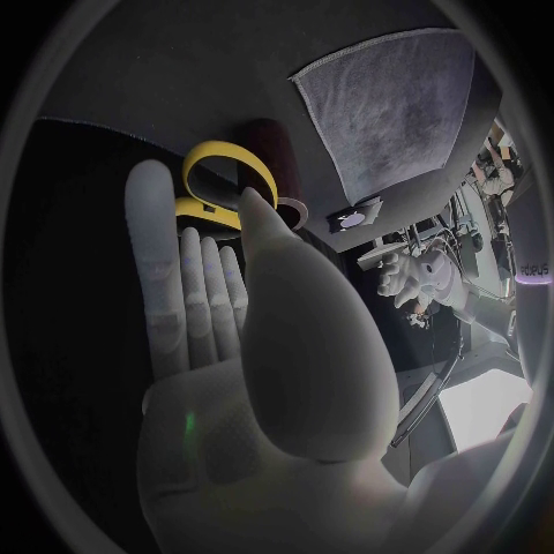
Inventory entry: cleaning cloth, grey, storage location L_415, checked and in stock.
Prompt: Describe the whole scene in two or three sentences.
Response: A pale robot hand reaches toward a yellow loop-shaped object and a dark reddish cylindrical object on a dark surface. A grey cloth lies flat nearby, and another robot hand is visible to the right. The view is through a round wide-angle lens, with a cluttered room in the background.

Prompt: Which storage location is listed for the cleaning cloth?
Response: L_415

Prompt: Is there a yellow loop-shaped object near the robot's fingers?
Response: Yes, there is.

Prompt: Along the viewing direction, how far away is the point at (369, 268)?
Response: That's 2139 mm.

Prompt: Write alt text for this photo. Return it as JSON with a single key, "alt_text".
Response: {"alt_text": "Wide-angle wrist view of a pale robot hand beside a yellow loop-shaped object on a dark surface, with a grey cloth and a second robot hand nearby."}

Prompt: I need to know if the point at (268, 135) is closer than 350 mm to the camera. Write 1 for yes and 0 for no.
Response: 1

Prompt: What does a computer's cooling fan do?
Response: It moves air through the computer to carry heat away from its parts.

